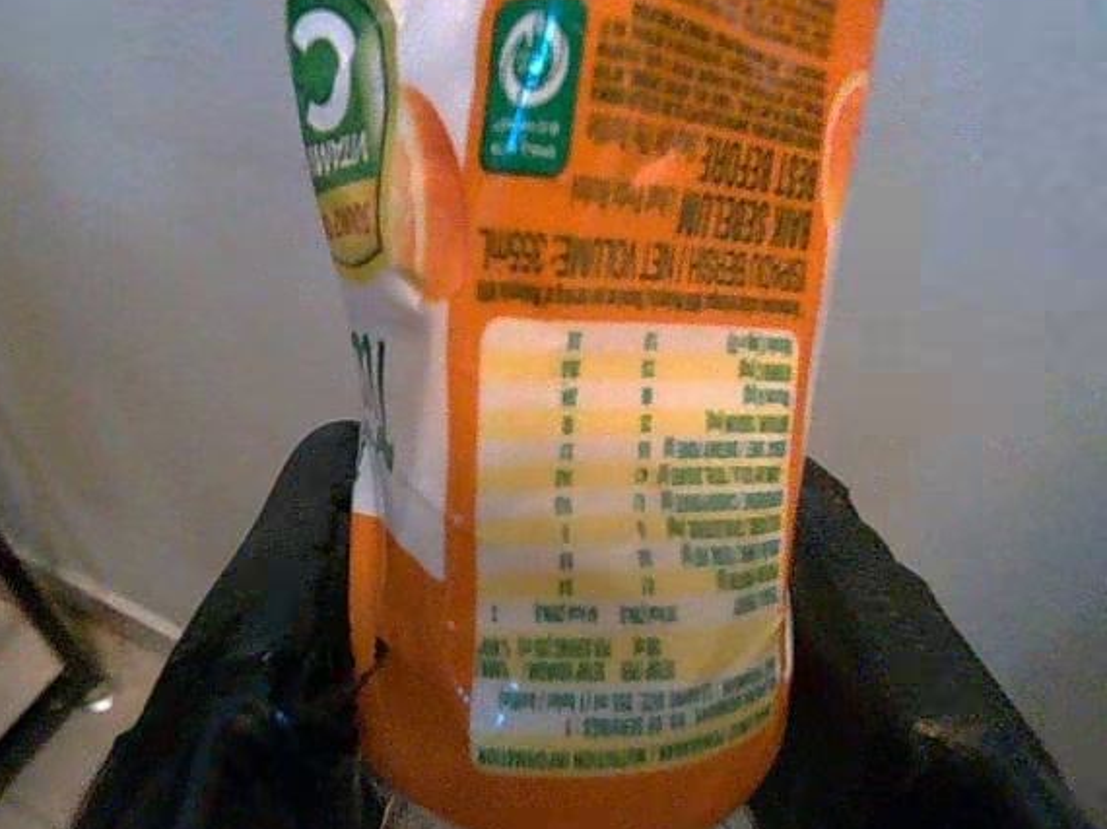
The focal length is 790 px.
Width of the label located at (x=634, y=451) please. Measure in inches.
1.0 in
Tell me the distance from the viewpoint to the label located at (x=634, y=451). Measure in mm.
58 mm
